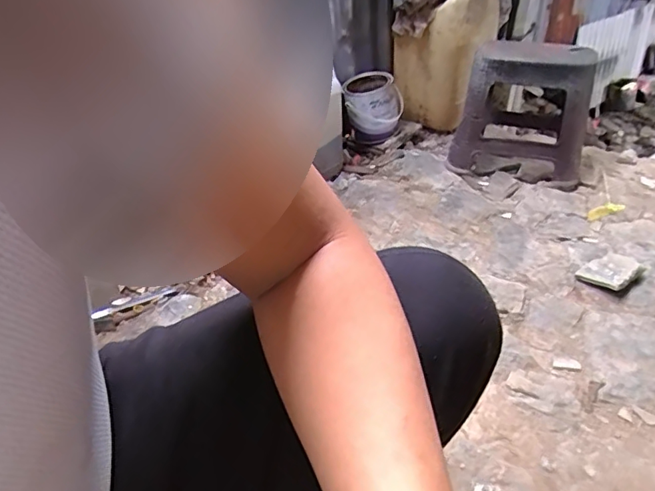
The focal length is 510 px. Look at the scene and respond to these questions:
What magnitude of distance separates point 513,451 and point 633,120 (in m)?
1.975

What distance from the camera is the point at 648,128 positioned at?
86.26 inches

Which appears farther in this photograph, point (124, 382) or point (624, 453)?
point (624, 453)

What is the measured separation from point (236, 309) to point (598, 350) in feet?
2.385

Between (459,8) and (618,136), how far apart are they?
4.808 feet

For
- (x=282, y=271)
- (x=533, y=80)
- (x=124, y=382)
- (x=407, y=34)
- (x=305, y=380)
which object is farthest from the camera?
(x=407, y=34)

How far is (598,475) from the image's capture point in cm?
73.5

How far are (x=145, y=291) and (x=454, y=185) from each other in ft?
2.462

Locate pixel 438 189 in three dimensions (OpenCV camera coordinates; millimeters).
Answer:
(270, -136, 1233)

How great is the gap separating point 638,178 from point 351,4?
0.820 m

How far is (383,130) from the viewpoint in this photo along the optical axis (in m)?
1.343

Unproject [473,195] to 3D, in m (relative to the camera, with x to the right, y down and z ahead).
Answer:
(0.349, -0.120, 1.218)

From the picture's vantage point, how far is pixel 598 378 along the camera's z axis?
2.753ft

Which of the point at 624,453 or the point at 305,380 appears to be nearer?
the point at 305,380

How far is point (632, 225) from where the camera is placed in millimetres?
1089

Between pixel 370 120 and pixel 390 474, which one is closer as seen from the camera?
pixel 390 474

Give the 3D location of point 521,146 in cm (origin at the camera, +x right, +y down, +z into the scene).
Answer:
(46.5, -23.7, 122.1)

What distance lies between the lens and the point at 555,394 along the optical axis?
0.824 metres

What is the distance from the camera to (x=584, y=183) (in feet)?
4.034

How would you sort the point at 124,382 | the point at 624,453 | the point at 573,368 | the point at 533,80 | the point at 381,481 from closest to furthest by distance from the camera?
the point at 381,481 → the point at 124,382 → the point at 624,453 → the point at 573,368 → the point at 533,80

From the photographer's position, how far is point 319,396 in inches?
11.25

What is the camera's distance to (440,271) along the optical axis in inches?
15.50

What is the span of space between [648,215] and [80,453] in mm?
1204
